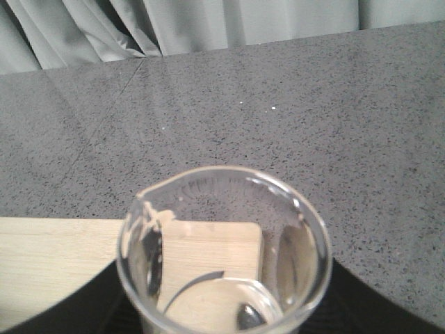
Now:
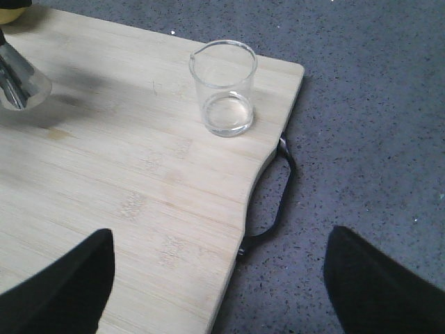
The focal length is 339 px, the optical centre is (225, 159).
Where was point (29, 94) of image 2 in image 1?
out of view
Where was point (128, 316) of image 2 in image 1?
out of view
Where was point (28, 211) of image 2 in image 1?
out of view
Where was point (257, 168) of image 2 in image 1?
out of view
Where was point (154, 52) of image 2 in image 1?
[71, 249]
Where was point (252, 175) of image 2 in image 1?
out of view
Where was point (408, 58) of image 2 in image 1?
[392, 175]
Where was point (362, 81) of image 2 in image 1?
[345, 221]
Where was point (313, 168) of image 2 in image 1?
out of view
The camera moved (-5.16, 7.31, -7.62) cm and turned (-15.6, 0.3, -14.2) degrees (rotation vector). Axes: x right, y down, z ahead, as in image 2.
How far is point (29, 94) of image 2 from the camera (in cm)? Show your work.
In image 1: out of view, so can't triangulate
Estimated depth ≈ 26.6 cm
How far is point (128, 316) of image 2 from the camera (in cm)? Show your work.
In image 1: out of view, so can't triangulate
Estimated depth ≈ 20.8 cm
